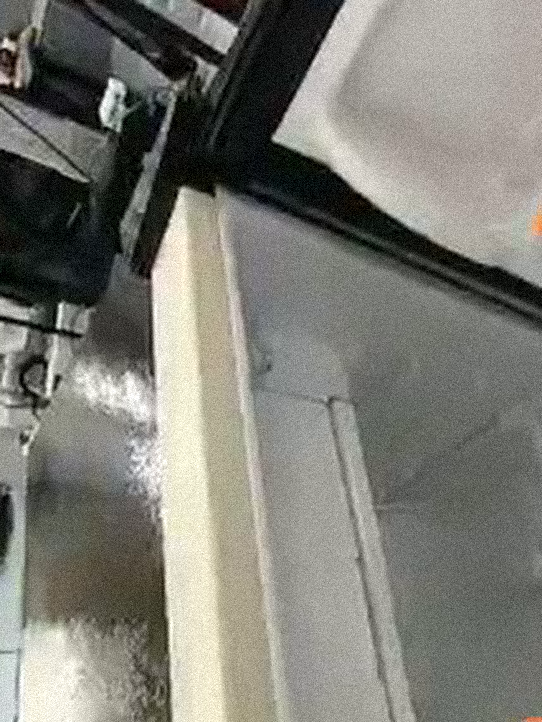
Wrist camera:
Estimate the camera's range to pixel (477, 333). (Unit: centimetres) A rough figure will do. around 49 centimeters
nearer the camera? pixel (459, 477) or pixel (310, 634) pixel (310, 634)
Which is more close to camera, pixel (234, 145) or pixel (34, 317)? pixel (234, 145)
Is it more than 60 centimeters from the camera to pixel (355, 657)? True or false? false
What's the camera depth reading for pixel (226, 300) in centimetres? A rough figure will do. around 34 centimeters
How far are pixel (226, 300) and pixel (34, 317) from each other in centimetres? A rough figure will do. around 229 centimeters
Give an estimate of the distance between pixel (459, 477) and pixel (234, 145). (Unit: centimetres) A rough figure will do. around 49 centimeters
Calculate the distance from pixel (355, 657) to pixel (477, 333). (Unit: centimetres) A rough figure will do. around 28 centimeters
